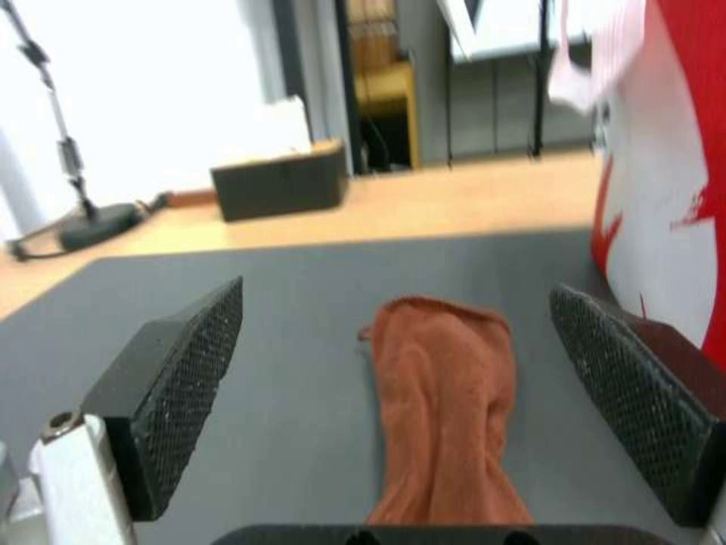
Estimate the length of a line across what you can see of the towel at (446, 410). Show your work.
Physical size ≈ 8.9 cm
Edges: (380, 414), (512, 408)
Size in the image = sqrt((512 - 380)^2 + (414 - 408)^2) = 132 px
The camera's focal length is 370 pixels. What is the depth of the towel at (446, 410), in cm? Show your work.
Distance from the camera = focal length * physical size / size in the image = 370 * 8.9 / 132 = 24.9 cm
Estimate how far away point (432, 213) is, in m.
0.549
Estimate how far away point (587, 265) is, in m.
0.381
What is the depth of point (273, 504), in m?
0.241
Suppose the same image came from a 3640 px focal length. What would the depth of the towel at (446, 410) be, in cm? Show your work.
Distance from the camera = focal length * physical size / size in the image = 3640 * 8.9 / 132 = 245.4 cm
